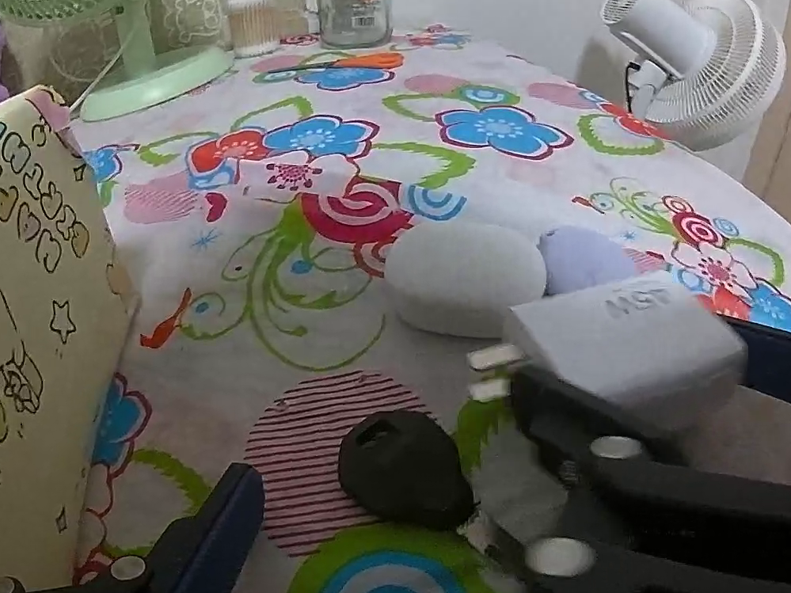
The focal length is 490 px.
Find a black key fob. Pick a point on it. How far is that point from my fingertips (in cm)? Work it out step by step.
Where the fingertips would meet: pixel (409, 468), depth ≈ 13.1 cm
Black key fob: pixel (403, 478), depth ≈ 12.1 cm
Forward = object depth - fingertip depth = 12.1 - 13.1 = -1.0 cm
Right of the fingertips ≈ -0.2 cm
Down from the fingertips ≈ 0.0 cm
Total distance = sqrt(forward^2 + right^2 + down^2) = sqrt((-1.0)^2 + (-0.2)^2 + 0.0^2) = 1.0 cm
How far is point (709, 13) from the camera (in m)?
0.509
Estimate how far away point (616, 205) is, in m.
0.218
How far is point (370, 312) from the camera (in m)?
0.170
